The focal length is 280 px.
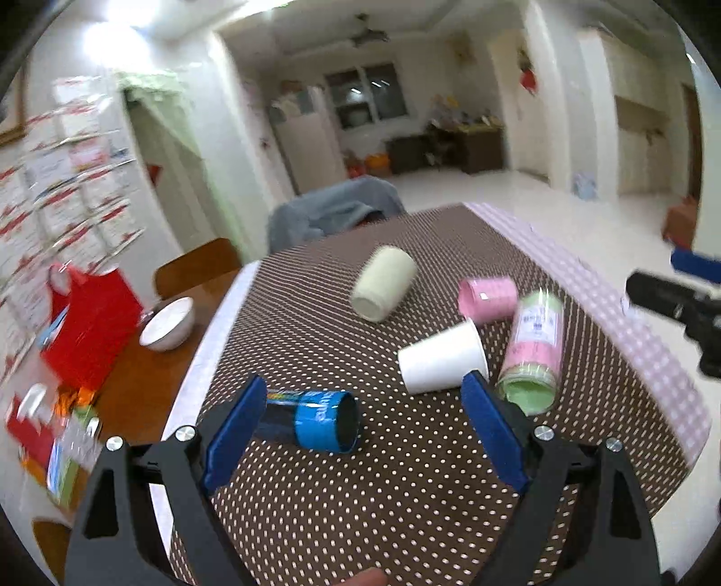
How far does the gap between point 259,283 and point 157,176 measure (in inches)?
78.74

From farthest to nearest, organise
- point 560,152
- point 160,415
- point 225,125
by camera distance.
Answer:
1. point 560,152
2. point 225,125
3. point 160,415

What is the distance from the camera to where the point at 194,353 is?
0.490 m

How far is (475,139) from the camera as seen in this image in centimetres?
304.5

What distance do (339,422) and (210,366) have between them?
0.319 meters

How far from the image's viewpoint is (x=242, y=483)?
0.250 m

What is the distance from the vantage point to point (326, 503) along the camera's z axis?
220 mm

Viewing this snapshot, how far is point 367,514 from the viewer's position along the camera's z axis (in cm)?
20.2

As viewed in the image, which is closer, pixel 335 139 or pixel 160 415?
pixel 160 415

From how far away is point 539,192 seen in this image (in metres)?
2.478

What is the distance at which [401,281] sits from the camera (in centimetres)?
41.1

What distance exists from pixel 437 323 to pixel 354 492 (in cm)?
24.9

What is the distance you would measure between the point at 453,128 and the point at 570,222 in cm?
237.5

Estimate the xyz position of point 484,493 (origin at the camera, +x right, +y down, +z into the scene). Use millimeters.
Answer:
(110, 174, 189)

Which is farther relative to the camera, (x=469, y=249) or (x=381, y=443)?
(x=469, y=249)

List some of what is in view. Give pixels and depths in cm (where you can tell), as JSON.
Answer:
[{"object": "pale green cup", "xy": [383, 284], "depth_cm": 39.4}, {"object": "brown dotted tablecloth", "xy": [361, 496], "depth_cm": 21.9}, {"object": "white paper cup", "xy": [444, 363], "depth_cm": 26.5}, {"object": "clear green-and-pink cup", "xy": [534, 354]}, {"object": "blue cup", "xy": [322, 422], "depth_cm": 23.6}, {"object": "pink cup", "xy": [489, 298], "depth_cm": 32.2}]

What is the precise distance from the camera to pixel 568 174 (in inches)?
85.97

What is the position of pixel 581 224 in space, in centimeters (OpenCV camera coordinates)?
(191.0, -67.0, 178.0)
